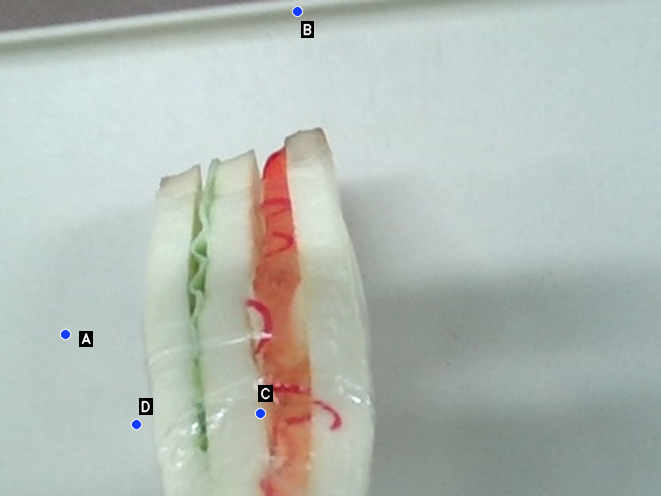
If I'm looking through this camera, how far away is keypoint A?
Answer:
0.27 metres
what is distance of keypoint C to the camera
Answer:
0.13 metres
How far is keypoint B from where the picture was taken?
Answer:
0.26 metres
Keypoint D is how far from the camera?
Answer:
0.27 metres
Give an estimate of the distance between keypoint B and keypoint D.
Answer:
0.17 metres
